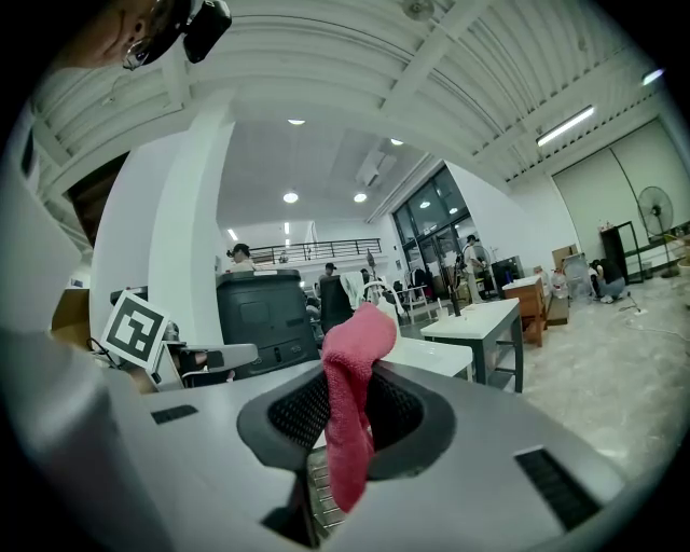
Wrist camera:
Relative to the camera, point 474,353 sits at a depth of 67.7 centimeters.
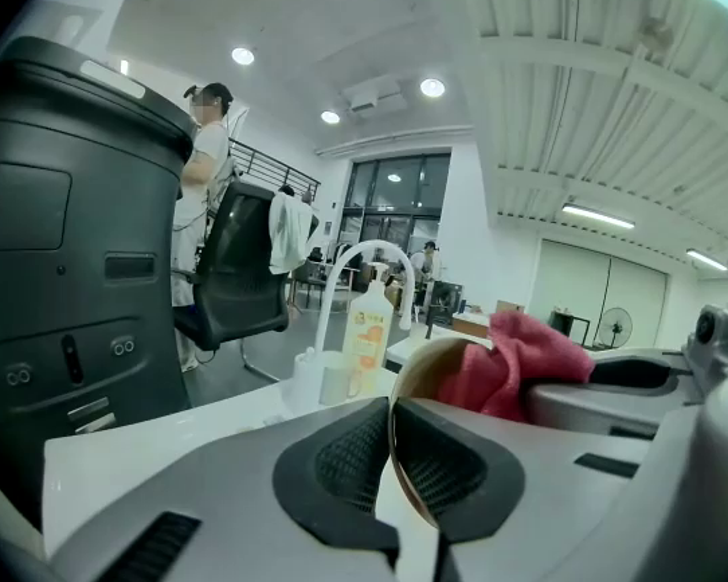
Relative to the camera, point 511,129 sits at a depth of 161.7 centimeters.
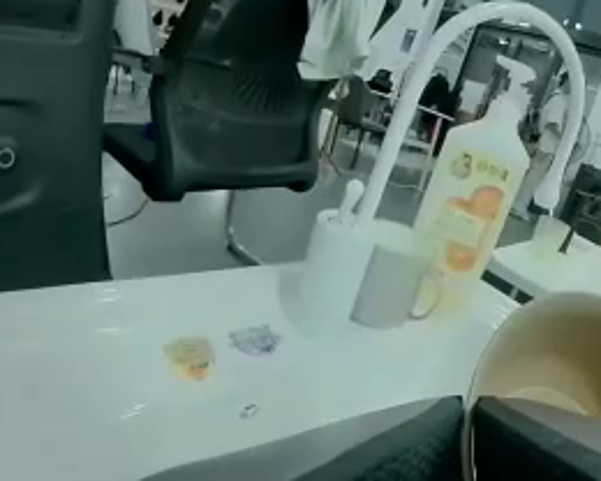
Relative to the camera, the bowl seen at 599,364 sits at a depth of 10.3 centimeters.
